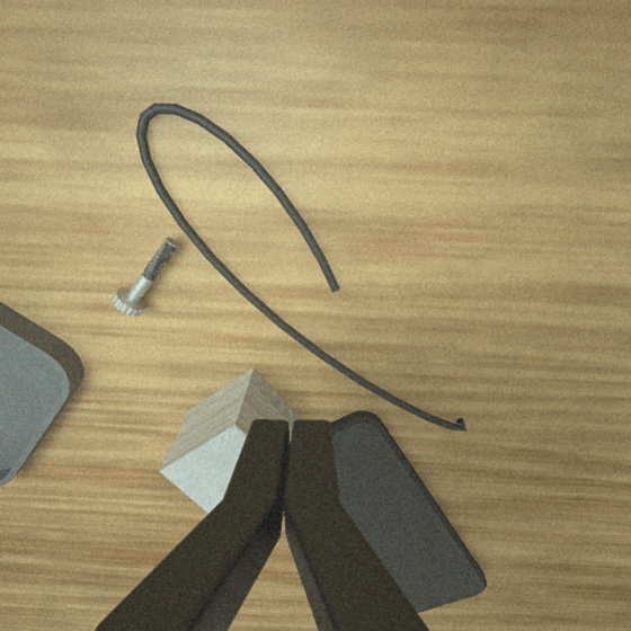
The camera sees the phone seen at (400, 515) at a depth of 230 mm.
Measured from the camera, the spot at (442, 443) is 218 mm away.
When the spot at (243, 437) and the spot at (141, 584) are compared by camera distance, the farther is the spot at (243, 437).
Measured point to point, the spot at (205, 292) and the phone seen at (400, 515) are 161 mm apart.
The block seen at (221, 436) appears at a camera distance of 166 mm.
In camera coordinates, the bolt seen at (134, 295) has a depth of 178 mm.
Taking depth into account, the bolt seen at (134, 295) and the block seen at (221, 436) are 71 mm apart.
Along the camera's viewing axis, the spot at (559, 266) is 176 mm out.
